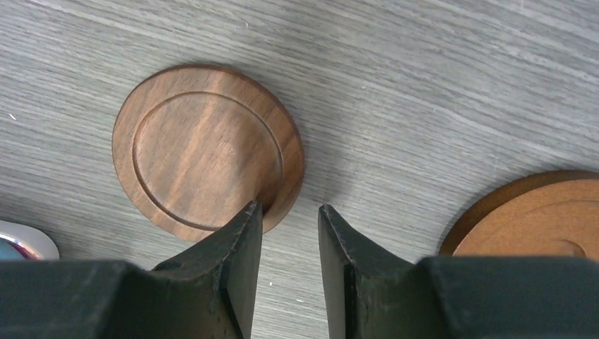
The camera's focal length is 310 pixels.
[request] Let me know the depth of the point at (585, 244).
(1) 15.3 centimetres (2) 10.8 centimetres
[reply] 1
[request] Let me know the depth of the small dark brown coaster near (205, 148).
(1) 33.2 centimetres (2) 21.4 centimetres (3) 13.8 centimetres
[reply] 3
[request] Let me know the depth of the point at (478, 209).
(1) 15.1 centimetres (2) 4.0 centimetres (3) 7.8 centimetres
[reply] 1
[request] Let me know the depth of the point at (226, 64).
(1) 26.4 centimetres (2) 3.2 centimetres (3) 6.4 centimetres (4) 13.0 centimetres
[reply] 4
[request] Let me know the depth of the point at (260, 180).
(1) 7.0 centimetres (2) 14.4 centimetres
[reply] 2
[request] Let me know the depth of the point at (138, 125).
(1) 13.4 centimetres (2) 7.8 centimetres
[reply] 1
